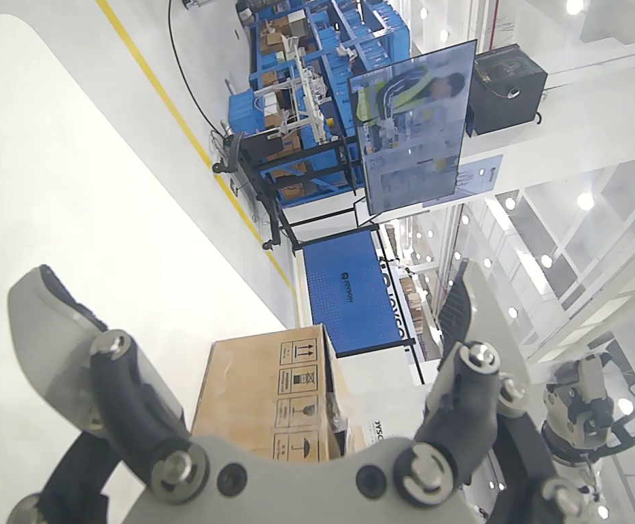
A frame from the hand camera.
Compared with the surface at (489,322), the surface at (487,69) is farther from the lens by 310 cm.
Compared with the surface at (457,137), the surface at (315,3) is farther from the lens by 173 cm.
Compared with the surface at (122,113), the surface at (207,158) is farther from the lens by 85 cm.
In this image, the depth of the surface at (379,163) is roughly 266 cm.
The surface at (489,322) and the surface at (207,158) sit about 232 cm from each other.
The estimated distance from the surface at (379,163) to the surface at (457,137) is 64 cm.
